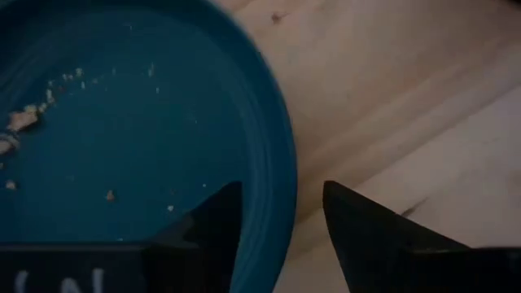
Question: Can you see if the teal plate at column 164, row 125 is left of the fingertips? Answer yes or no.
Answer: yes

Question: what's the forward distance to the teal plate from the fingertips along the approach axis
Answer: 1.1 inches

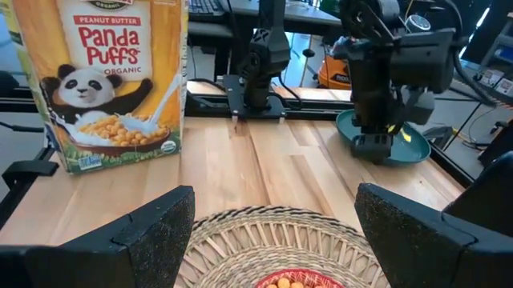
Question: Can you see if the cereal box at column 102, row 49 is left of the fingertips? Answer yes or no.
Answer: yes

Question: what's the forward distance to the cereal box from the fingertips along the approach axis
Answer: 9.2 inches

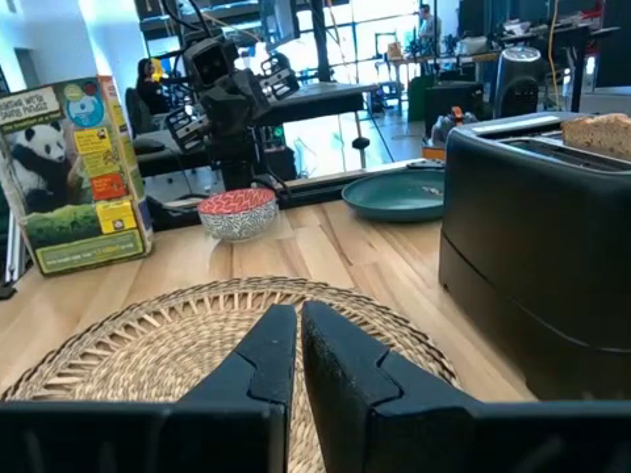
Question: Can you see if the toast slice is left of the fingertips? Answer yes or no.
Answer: no

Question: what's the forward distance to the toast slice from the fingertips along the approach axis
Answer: 7.3 inches

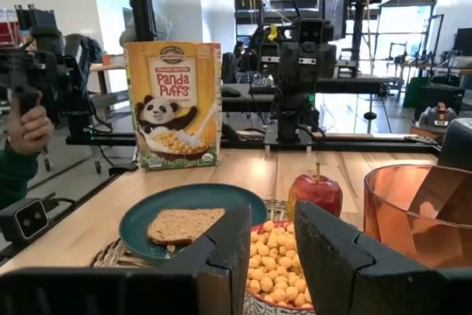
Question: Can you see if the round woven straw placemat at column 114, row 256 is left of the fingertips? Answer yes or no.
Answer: yes

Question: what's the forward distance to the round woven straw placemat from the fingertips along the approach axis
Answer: 7.6 inches

